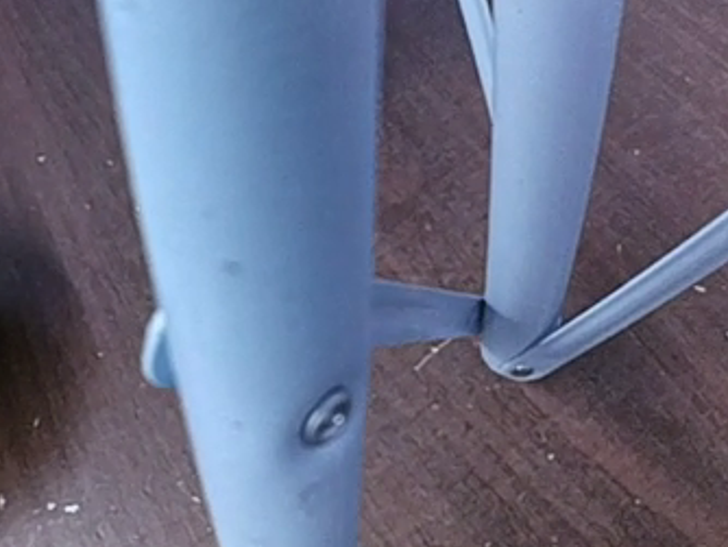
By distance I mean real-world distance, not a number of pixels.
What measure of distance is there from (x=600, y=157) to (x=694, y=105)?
4.6cm

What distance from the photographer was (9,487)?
0.669 feet

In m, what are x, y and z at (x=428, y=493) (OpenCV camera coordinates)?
(0.018, 0.059, 0.194)

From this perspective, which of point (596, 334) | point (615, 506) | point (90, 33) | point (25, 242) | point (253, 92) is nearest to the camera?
point (253, 92)

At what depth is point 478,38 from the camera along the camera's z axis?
27.5 centimetres

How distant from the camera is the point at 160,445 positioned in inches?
8.20

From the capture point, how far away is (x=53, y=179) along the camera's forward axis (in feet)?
0.869

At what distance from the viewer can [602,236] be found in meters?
0.227

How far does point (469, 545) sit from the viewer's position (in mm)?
185

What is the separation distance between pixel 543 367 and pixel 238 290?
17.4cm

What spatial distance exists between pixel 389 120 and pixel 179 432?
0.130 metres

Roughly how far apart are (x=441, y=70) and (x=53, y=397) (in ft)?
0.593

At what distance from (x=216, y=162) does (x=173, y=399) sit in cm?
18.9

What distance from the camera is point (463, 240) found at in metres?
0.233

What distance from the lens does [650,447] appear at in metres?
0.192

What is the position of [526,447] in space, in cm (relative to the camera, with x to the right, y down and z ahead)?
(4.5, 4.8, 19.7)

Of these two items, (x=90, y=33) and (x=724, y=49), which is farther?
(x=90, y=33)

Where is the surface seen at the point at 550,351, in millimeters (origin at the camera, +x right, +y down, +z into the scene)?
(52, 23, 204)

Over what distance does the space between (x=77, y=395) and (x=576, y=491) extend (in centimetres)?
15.0

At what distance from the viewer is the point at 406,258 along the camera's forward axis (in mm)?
232

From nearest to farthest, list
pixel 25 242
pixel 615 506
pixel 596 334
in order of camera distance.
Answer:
pixel 615 506 → pixel 596 334 → pixel 25 242

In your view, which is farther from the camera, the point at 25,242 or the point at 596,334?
the point at 25,242

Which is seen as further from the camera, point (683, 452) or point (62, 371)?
point (62, 371)
